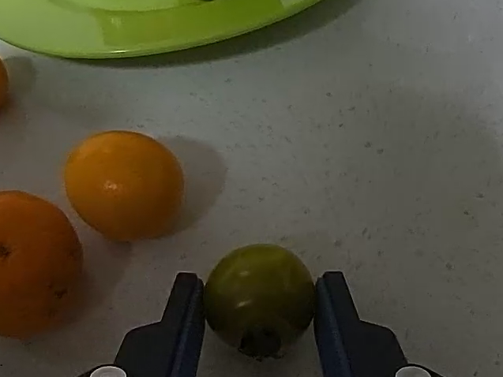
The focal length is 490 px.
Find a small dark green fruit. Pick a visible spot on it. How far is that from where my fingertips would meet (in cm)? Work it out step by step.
Where the fingertips would meet: pixel (263, 288), depth ≈ 12.9 cm
Small dark green fruit: pixel (260, 300), depth ≈ 10.9 cm
Ahead = object depth - fingertip depth = 10.9 - 12.9 = -2.0 cm
Right of the fingertips ≈ -0.1 cm
Down from the fingertips ≈ -0.3 cm
Straight-line distance = √(ahead² + right² + down²) = √((-2.0)² + (-0.1)² + (-0.3)²) = 2.0 cm
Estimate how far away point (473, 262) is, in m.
0.138
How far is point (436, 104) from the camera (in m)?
0.175
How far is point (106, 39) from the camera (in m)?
0.180
